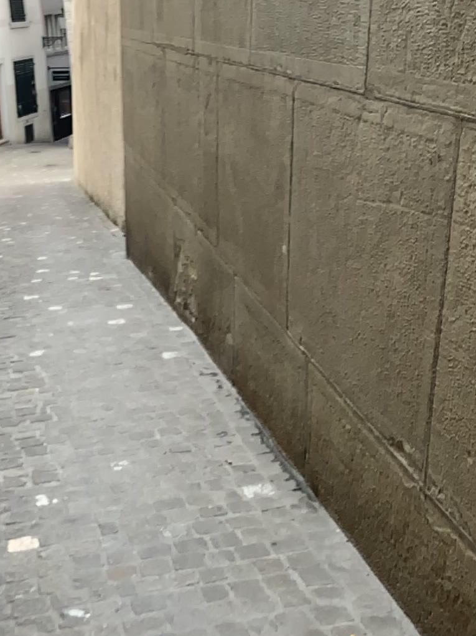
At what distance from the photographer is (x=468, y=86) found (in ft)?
7.10

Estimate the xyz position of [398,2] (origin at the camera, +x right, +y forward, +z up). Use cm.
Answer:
(38, 251, 76)

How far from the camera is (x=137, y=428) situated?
426 cm

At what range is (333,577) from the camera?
9.47ft

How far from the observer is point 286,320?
3.65m

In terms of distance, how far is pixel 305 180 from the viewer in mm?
3354

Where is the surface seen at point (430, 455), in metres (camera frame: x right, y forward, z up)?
(0.46, 2.43, -0.33)

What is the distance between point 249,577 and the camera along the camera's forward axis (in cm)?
292

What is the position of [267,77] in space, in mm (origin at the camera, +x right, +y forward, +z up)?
(106, 3743, 873)

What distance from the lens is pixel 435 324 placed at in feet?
7.77

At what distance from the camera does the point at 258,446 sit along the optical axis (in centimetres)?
398

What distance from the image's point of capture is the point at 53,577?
9.80ft
